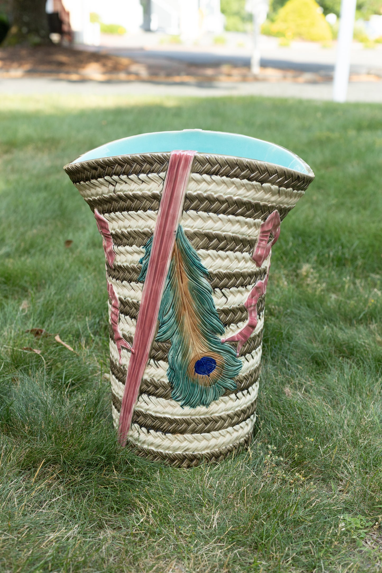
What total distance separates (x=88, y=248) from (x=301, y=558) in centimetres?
193

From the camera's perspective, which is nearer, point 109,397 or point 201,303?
point 201,303

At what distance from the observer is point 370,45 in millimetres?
24062

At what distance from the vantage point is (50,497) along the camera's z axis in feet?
3.91

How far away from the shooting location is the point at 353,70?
13.9m

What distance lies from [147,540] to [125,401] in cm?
33

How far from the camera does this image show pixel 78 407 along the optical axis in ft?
4.76

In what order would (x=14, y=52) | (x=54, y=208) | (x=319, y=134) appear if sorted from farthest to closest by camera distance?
(x=14, y=52)
(x=319, y=134)
(x=54, y=208)

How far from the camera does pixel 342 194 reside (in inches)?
131

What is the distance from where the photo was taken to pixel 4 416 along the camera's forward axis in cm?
140

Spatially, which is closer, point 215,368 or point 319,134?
point 215,368

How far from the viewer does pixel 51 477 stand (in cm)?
123

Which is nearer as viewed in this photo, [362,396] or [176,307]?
[176,307]

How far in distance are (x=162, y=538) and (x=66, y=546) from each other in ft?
0.65

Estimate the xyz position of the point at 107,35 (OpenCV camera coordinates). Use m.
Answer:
(-4.57, -13.81, 28.23)

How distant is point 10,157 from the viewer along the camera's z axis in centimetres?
421

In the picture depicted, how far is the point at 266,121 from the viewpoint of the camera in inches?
212

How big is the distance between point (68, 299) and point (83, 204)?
1.39 meters

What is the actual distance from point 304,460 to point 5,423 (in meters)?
0.80

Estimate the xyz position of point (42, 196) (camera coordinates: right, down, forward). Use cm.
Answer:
(-94, -57, 323)

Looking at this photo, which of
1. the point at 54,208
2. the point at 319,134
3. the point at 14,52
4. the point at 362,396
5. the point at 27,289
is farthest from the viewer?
the point at 14,52

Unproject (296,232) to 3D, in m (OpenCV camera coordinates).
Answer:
(0.56, -0.28, 2.70)

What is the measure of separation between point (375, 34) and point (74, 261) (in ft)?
110
